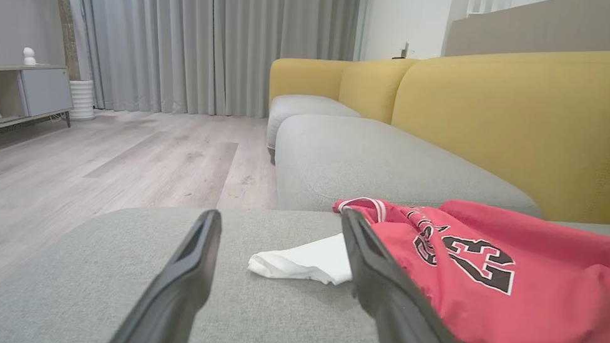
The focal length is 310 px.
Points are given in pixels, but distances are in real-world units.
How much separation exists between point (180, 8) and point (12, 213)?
2916mm

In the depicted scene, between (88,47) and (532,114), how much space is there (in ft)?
13.109

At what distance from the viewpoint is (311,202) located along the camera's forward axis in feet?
2.151

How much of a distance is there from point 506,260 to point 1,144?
2.764 metres

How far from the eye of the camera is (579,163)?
0.686m

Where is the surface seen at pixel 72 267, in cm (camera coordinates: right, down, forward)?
(-24.8, 10.2, 29.4)

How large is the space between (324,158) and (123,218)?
0.530m

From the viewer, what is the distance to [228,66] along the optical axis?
11.468ft

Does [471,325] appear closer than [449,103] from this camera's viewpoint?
Yes

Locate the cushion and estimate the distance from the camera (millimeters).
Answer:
(268, 334), 227 millimeters

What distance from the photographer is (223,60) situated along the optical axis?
346.9 centimetres

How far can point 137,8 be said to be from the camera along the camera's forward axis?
318.7 cm

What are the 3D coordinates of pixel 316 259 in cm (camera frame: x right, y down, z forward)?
(1.1, 8.5, 29.1)

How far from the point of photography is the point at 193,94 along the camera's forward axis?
11.552 ft

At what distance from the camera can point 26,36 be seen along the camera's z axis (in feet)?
7.653

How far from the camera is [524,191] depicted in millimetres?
806

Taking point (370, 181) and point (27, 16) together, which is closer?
point (370, 181)

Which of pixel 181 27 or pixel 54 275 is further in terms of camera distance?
pixel 181 27
